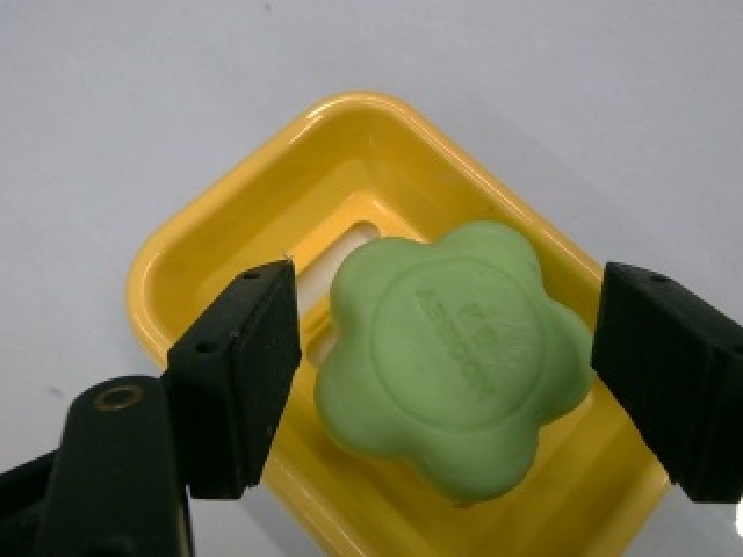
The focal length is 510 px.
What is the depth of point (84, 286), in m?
0.16
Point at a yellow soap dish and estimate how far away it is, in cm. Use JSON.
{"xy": [261, 244], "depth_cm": 14.7}
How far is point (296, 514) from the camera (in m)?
0.11
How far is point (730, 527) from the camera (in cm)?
14.0
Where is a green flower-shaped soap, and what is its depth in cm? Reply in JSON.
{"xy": [451, 353], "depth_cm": 10.8}
